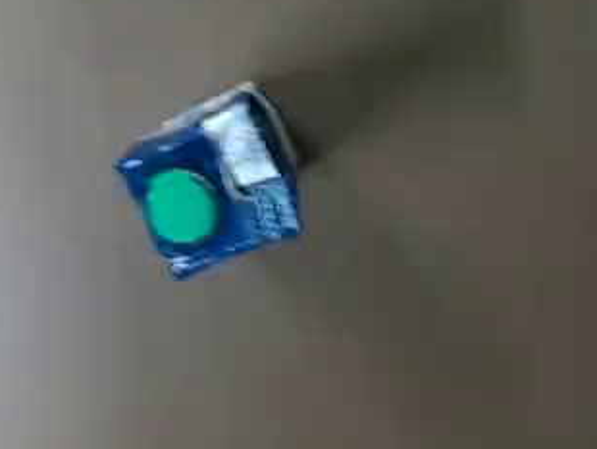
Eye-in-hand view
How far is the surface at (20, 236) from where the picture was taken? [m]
Roughly 0.545 m

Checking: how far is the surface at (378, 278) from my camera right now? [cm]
Roughly 55.6 cm

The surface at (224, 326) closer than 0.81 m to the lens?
Yes

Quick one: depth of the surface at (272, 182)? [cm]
Roughly 35.3 cm

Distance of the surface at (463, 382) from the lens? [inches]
Roughly 22.5 in

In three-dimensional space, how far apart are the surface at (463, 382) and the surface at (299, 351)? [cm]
Roughly 12.7 cm

